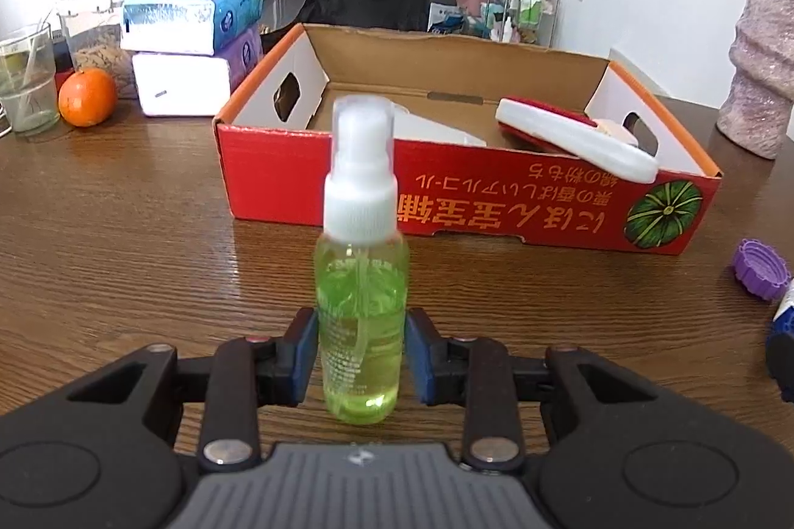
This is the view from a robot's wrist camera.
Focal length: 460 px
Input: Now find how far the red cardboard box at (434,189) is from the green bottle at (360,255). A rough figure will do. Write numbers in words.
Output: Thirteen centimetres
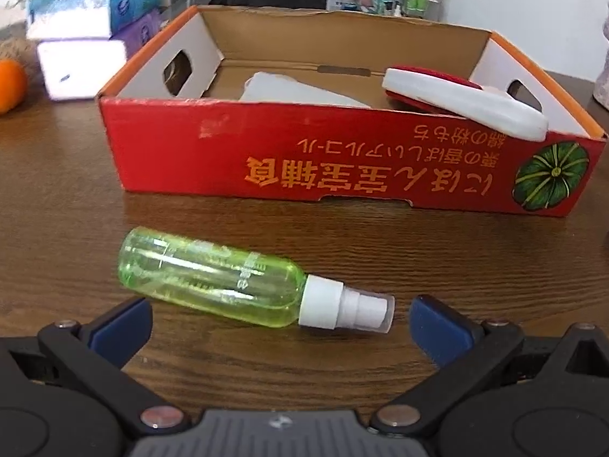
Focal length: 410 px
Input: Now find how far the red cardboard box at (180,132) is from the green bottle at (249,286). A rough figure will do. Write numbers in words.
Output: Ten centimetres
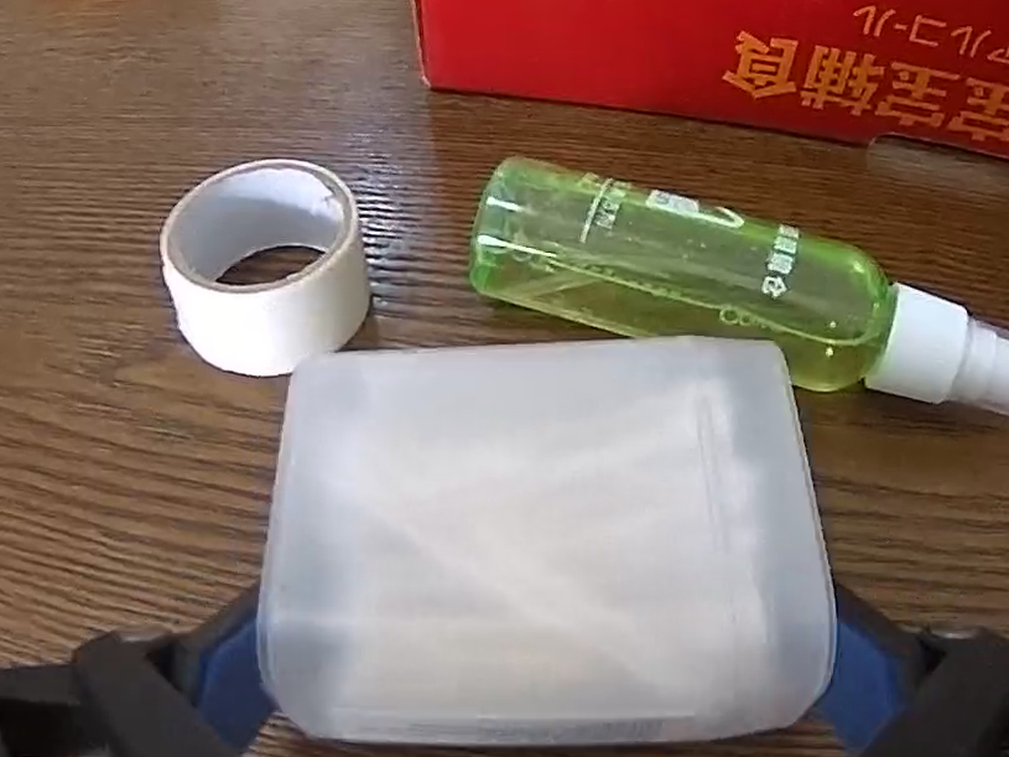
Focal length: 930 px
Input: Now find how far the frosted translucent plastic box at (518,542) is from the white cap at (937,352). A rough figure will do. Write numbers in words.
Output: Ten centimetres
